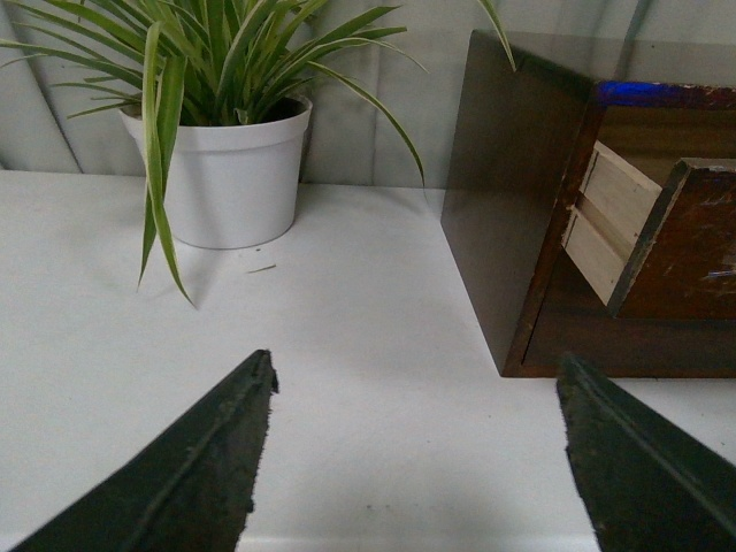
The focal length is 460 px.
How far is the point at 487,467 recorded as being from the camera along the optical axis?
0.901 ft

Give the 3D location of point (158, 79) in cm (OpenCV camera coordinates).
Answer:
(-15.8, -15.2, 34.2)

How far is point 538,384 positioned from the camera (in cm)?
33.4

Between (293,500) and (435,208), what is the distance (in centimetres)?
41.4

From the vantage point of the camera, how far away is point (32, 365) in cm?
31.9

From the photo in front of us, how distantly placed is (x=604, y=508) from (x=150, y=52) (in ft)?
1.249

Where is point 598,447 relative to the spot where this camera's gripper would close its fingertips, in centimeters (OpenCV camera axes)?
(3.2, 1.2, -1.9)

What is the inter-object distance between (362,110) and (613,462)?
20.63 inches

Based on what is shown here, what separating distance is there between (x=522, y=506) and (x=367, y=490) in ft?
0.287

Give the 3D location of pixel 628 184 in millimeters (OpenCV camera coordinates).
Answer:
(120, -45, 209)

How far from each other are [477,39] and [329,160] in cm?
24.2

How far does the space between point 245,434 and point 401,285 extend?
14.02 inches

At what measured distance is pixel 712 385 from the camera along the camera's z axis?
1.125 feet

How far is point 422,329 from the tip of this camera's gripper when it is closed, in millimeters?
282

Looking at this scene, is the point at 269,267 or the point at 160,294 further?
the point at 269,267

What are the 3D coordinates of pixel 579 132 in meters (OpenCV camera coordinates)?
(0.109, -0.077, 0.235)

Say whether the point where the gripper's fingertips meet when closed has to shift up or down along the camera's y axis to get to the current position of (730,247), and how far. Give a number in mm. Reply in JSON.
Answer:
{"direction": "up", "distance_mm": 33}

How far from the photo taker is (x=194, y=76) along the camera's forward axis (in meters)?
0.395

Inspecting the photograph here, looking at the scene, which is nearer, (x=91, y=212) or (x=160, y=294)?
(x=160, y=294)

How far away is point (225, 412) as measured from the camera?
7.6cm

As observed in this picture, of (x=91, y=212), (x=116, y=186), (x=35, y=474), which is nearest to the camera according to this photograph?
(x=35, y=474)

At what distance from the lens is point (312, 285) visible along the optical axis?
16.68 inches

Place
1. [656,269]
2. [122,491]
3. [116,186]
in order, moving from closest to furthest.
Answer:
[122,491]
[656,269]
[116,186]

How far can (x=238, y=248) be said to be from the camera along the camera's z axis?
46.8cm

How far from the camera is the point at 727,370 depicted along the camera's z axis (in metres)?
0.339

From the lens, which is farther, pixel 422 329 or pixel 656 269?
pixel 422 329

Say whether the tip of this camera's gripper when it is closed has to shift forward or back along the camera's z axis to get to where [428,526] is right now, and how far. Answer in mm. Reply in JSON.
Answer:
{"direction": "forward", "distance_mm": 140}
